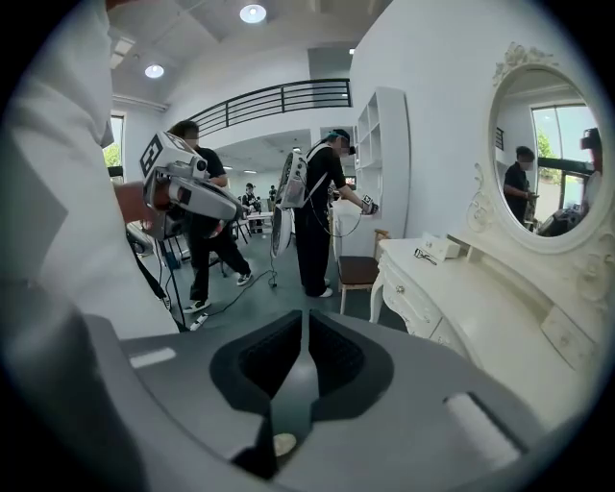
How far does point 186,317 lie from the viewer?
3.719 feet

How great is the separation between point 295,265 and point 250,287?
2.174ft

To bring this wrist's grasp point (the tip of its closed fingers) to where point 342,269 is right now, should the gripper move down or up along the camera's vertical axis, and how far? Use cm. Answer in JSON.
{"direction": "down", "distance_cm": 16.1}

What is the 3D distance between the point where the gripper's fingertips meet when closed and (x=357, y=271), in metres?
1.072

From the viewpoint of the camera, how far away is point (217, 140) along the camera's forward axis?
104.27 inches

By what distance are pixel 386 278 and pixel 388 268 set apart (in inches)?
2.07

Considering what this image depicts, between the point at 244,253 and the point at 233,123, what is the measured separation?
9.604ft

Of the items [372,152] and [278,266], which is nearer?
[372,152]

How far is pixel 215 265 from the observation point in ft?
6.724

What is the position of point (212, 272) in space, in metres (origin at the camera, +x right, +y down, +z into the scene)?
(-1.379, 0.433, 1.885)

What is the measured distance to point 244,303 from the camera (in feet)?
4.440

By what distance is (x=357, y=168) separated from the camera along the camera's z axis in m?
1.715

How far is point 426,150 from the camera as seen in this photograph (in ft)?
2.452

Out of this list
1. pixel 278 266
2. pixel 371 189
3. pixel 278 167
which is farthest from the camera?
pixel 278 167

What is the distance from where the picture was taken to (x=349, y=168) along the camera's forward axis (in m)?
4.211

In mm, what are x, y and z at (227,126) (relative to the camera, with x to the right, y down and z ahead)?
(-1818, -2641, 2528)

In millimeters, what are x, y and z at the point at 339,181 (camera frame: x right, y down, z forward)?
(237, -455, 1015)

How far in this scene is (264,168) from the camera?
4168 mm

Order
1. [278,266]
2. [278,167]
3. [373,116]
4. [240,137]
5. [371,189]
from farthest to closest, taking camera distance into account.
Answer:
[278,167], [240,137], [278,266], [371,189], [373,116]

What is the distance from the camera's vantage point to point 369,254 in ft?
4.224

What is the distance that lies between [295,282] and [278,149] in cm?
396.8

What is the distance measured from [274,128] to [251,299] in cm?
317.7

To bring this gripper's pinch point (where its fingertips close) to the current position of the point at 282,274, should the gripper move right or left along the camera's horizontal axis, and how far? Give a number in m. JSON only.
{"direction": "left", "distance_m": 0.313}

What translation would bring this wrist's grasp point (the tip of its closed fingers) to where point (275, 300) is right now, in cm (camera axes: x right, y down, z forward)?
(-31.7, 52.6, 128.2)

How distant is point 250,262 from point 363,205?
1.768 meters

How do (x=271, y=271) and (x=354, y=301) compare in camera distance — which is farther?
(x=271, y=271)
